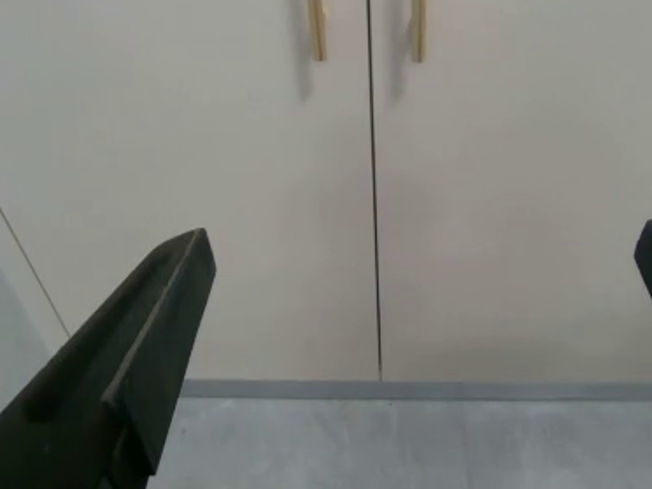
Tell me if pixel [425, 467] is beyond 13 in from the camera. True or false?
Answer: True
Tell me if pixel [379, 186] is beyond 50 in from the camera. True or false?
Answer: False
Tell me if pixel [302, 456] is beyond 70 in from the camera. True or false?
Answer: False
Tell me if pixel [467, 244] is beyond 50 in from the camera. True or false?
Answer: False
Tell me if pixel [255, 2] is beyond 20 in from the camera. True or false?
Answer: False
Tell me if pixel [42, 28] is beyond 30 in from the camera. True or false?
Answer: False
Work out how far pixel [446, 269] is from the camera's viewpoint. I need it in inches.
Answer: 22.7
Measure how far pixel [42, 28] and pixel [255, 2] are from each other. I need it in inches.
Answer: 6.7
